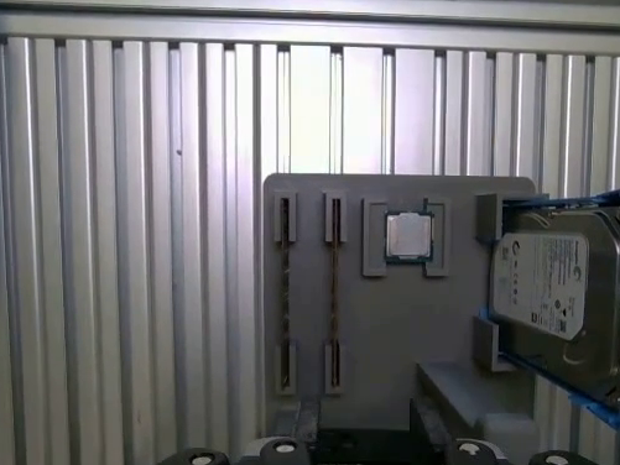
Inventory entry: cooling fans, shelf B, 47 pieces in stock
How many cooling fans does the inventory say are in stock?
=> 47 pieces
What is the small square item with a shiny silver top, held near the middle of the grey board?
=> It is a computer processor (CPU).
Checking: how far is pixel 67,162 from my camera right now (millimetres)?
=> approximately 365 millimeters
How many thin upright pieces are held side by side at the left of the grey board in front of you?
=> Two
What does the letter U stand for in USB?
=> Universal
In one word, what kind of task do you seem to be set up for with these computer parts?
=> Assembly
